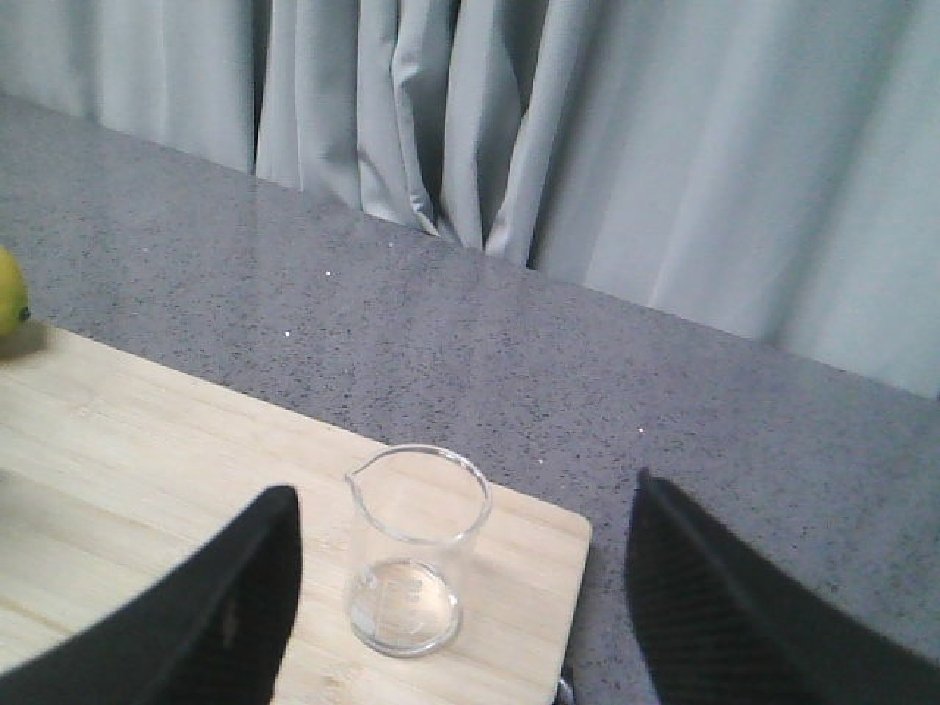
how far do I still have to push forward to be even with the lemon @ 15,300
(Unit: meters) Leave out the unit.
0.239
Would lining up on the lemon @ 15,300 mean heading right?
nope
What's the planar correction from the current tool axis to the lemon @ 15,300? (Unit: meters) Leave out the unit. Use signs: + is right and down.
(-0.219, 0.036)
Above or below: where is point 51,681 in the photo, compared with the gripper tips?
below
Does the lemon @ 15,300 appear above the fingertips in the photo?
yep
